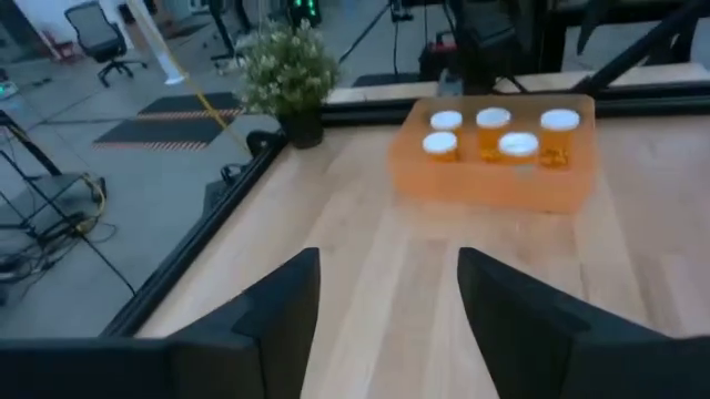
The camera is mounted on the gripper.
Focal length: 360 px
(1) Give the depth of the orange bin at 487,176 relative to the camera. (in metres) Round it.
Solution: 0.43 metres.
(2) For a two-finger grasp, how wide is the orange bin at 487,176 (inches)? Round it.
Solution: 10 inches.
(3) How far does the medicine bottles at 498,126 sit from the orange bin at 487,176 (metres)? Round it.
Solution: 0.10 metres.
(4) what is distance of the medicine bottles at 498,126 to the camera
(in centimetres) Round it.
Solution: 49 centimetres.
